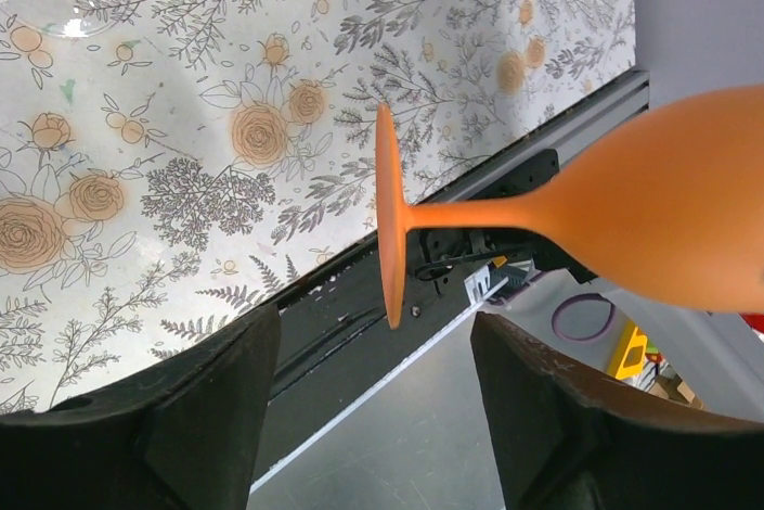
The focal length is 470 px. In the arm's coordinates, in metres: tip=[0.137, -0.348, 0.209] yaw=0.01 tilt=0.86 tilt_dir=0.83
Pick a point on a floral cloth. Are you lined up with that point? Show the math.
Floral cloth: at (146, 152)
Going straight down, the gripper lands at: (188, 225)
Offset right in the picture ≈ -0.020 m
Offset up in the picture ≈ 0.047 m
Picture right, in the arm's axes = (cos(yaw), sin(yaw)) = (cos(0.01), sin(0.01)) = (1.000, 0.010)
Picture up, in the arm's axes = (-sin(yaw), cos(yaw)) = (-0.010, 1.000)
Move = offset right × picture right + offset up × picture up = -0.020 × (1.000, 0.010) + 0.047 × (-0.010, 1.000) = (-0.020, 0.047) m
Target = tip + move = (0.137, -0.348) + (-0.020, 0.047) = (0.117, -0.301) m
Distance to move = √((-0.020)² + 0.047²) = 0.051 m
Lined up (within 0.02 m)? 0.051 ≥ 0.02, so no
